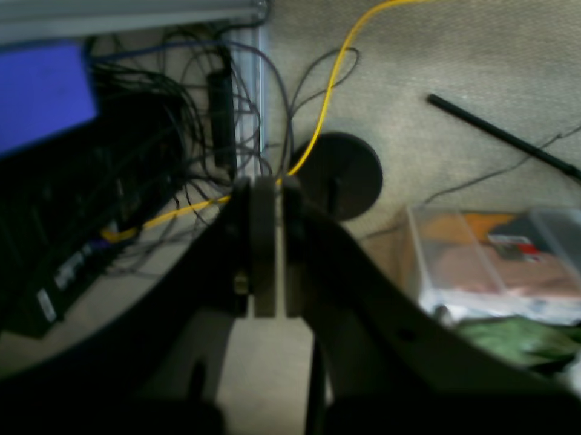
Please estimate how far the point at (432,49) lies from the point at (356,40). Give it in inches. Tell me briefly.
From the point at (432,49) to the point at (356,40) it is 5.4 inches.

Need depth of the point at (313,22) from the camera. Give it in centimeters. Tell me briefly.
Measured from the camera, the point at (313,22) is 60.6 centimeters away.

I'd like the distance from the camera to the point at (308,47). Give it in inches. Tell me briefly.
The point at (308,47) appears at a camera distance of 24.8 inches.

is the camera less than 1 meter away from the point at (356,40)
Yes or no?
Yes

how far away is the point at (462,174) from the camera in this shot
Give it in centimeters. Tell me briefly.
Relative to the camera, the point at (462,174) sits at a depth of 72.8 centimeters.

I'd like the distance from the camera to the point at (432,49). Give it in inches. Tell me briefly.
Relative to the camera, the point at (432,49) sits at a depth of 23.9 inches.

